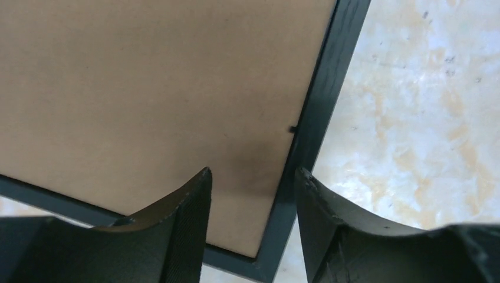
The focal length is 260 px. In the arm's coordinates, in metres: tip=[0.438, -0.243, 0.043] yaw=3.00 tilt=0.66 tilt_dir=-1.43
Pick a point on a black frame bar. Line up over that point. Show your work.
Black frame bar: pixel (257, 268)
Going straight down, the gripper lands at: (261, 162)
Offset right in the picture ≈ -0.002 m
Offset up in the picture ≈ -0.083 m
Picture right, in the arm's axes = (cos(yaw), sin(yaw)) = (cos(3.00), sin(3.00)) = (-0.990, 0.141)
Picture up, in the arm's axes = (-sin(yaw), cos(yaw)) = (-0.141, -0.990)
Move = offset right * picture right + offset up * picture up = -0.002 * (-0.990, 0.141) + (-0.083) * (-0.141, -0.990) = (0.014, 0.082) m
New position = tip + move = (0.438, -0.243) + (0.014, 0.082) = (0.452, -0.161) m
Distance to move = sqrt(0.014^2 + 0.082^2) = 0.083 m
Lined up to begin with (within 0.02 m)? 0.083 >= 0.02, so no
